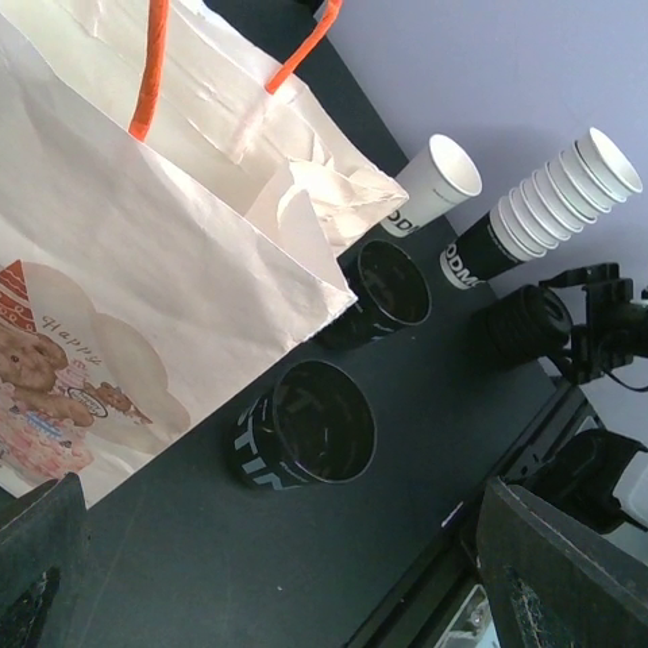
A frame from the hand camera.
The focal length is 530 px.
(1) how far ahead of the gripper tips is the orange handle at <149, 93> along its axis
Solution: Approximately 5.8 cm
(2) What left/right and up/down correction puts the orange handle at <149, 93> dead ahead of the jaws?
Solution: Left: 3.1 cm, up: 6.7 cm
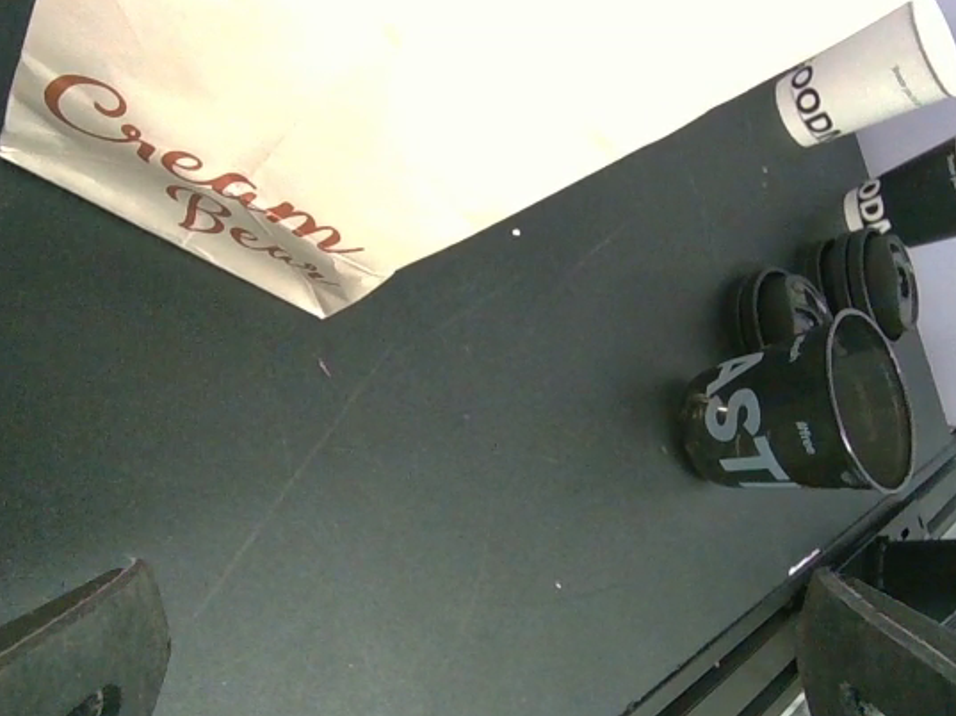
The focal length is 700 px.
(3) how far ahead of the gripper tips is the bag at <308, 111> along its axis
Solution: Approximately 9.6 cm
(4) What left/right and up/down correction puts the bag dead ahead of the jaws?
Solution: Left: 4.1 cm, up: 5.6 cm
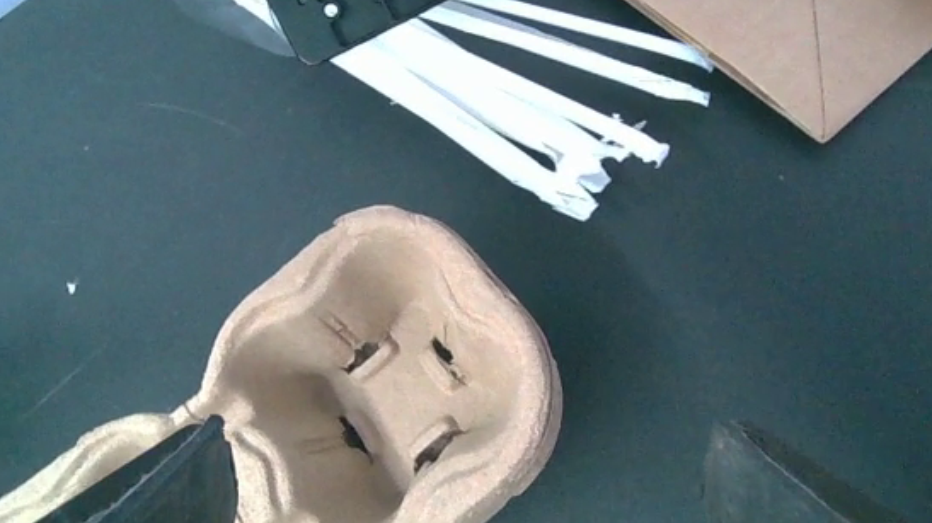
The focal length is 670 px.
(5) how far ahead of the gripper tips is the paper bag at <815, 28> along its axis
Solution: Approximately 21.8 cm
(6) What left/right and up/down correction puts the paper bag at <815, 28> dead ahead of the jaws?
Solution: Right: 14.7 cm, up: 2.5 cm
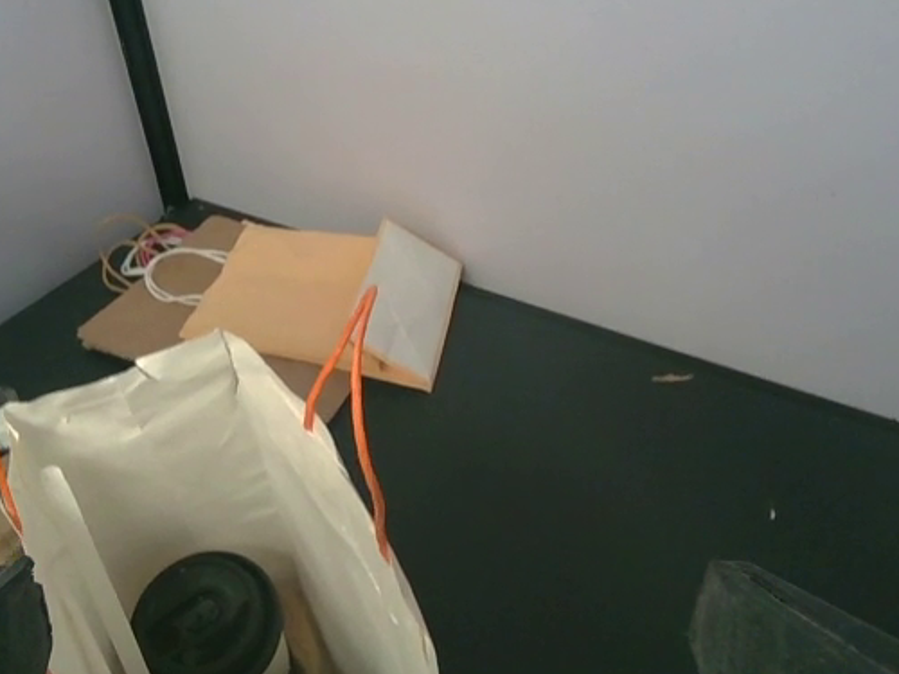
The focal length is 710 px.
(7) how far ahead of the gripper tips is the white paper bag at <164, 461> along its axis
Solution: Approximately 24.6 cm
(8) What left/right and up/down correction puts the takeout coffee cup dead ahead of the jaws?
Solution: Left: 8.7 cm, down: 23.4 cm
